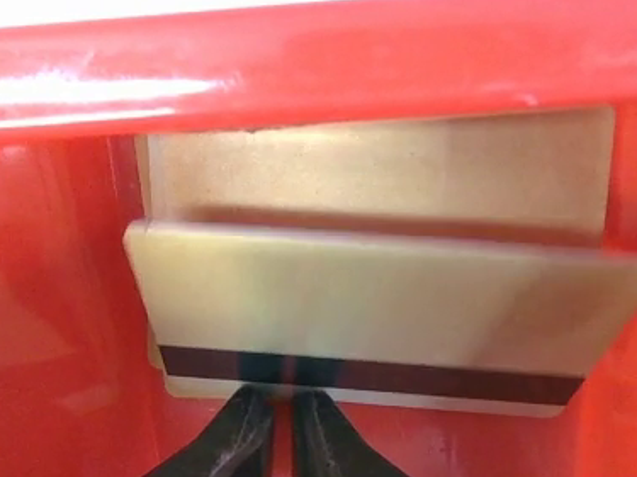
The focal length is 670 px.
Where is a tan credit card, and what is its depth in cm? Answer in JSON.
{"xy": [374, 316], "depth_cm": 12.7}
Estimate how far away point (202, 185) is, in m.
0.126
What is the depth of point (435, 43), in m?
0.065
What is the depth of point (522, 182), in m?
0.122
